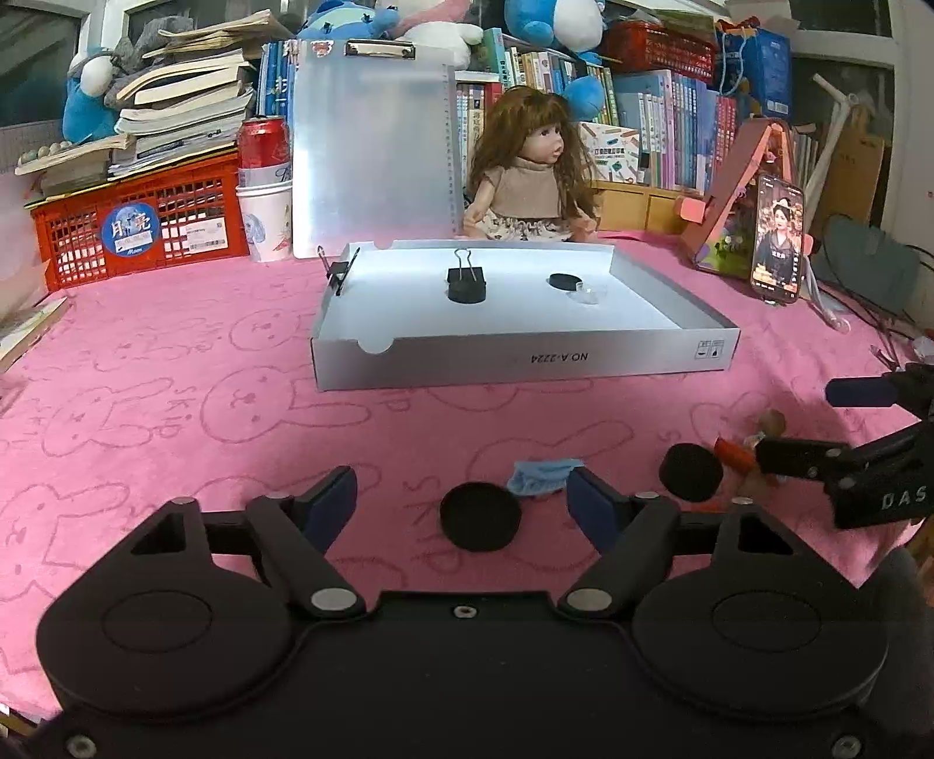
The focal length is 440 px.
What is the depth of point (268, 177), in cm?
44.2
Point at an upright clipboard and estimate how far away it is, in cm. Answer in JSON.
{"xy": [374, 152], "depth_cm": 50.5}
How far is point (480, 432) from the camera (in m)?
0.23
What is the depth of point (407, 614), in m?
0.06
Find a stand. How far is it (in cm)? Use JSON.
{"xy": [727, 199], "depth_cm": 48.5}
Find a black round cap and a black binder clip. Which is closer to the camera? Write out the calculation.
Black round cap: pixel (480, 516), depth ≈ 17.2 cm
Black binder clip: pixel (467, 277), depth ≈ 40.2 cm
Comparison: 17.2 < 40.2
Closer: black round cap
